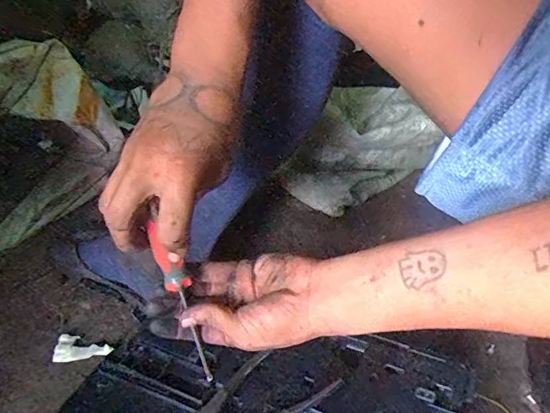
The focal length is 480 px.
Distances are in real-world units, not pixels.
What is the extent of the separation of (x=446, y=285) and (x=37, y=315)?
0.542 m

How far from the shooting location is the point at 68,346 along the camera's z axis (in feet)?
1.936

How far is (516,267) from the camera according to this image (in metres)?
0.264

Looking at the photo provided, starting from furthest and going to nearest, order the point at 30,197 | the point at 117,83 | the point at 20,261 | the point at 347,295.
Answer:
1. the point at 117,83
2. the point at 30,197
3. the point at 20,261
4. the point at 347,295

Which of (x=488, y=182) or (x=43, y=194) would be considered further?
(x=43, y=194)

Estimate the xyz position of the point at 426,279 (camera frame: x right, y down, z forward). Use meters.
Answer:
(0.096, 0.047, 0.304)

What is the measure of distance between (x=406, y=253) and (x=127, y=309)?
1.420 feet

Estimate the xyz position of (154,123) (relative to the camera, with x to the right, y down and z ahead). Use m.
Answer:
(-0.080, -0.056, 0.319)

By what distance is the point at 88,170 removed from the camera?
821mm

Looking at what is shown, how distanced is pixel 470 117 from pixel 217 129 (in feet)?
0.683

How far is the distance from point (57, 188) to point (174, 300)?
50.1 centimetres

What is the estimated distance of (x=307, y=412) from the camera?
1.309ft

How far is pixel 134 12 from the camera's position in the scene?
100.9cm

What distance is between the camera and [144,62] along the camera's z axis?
40.48 inches

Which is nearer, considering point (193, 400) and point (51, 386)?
point (193, 400)

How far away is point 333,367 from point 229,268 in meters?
0.132

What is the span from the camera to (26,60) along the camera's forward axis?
29.67 inches

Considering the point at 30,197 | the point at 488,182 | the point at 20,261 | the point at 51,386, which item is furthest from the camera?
the point at 30,197

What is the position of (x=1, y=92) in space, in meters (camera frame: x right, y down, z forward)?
(-0.430, -0.179, 0.752)

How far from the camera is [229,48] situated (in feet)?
1.095

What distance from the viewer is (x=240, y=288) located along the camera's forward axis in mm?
406

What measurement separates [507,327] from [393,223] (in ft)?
1.677
